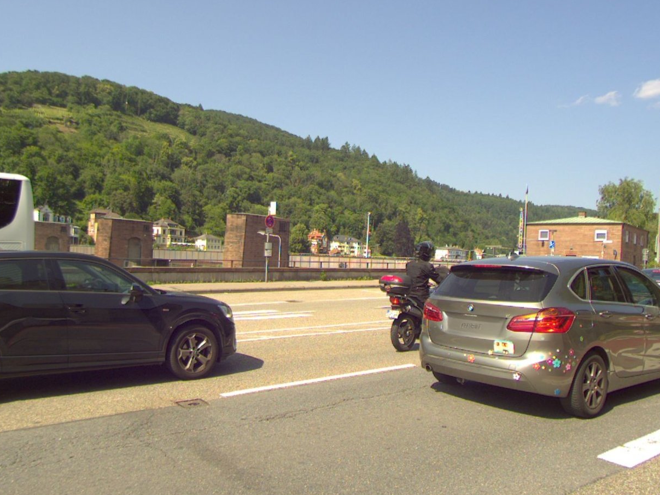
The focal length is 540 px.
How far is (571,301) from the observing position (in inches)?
217

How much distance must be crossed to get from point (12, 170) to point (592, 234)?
200 ft

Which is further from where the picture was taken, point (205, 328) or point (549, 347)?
point (205, 328)

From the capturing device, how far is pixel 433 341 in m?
6.04

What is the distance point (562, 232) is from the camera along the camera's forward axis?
237ft

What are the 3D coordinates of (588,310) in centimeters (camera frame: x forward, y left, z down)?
(561, -255, 61)

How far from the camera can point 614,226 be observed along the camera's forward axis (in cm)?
6879

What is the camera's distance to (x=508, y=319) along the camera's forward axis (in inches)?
215

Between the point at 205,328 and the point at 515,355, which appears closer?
the point at 515,355

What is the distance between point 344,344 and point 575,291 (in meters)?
4.23

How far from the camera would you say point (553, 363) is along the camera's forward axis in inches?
211

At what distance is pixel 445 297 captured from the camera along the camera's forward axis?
19.5 feet

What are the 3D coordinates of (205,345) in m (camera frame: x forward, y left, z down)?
(6.54, 1.55, 1.17)

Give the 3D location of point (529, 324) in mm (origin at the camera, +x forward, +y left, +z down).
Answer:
(5058, -1789, 673)

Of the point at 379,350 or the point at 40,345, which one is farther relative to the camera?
the point at 379,350

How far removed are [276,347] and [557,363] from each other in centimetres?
457

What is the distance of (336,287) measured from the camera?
2447 cm

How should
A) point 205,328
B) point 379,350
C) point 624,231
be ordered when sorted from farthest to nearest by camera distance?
point 624,231
point 379,350
point 205,328

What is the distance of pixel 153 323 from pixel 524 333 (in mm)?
3978

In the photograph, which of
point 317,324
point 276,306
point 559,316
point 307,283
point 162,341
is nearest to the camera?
point 559,316

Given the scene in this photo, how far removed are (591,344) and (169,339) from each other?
15.2ft

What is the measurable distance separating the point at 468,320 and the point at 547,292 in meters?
0.78

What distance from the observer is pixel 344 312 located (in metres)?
14.5
